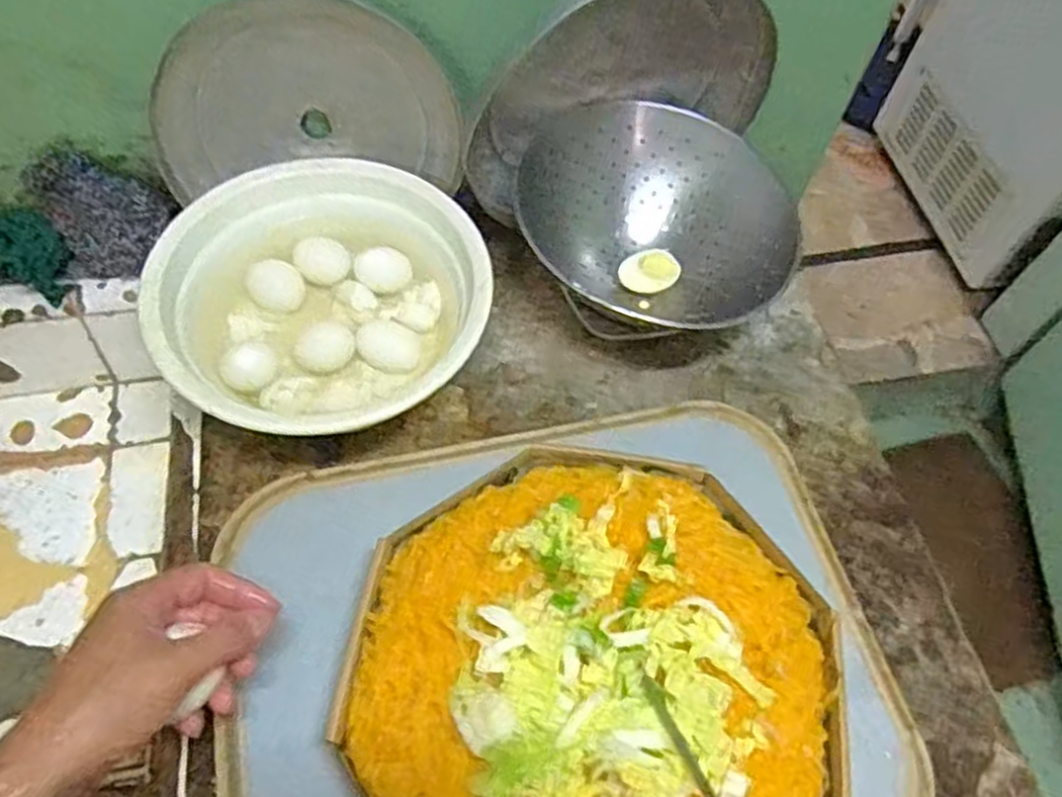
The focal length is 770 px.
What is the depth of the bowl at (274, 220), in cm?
62.0
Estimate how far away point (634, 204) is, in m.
0.621
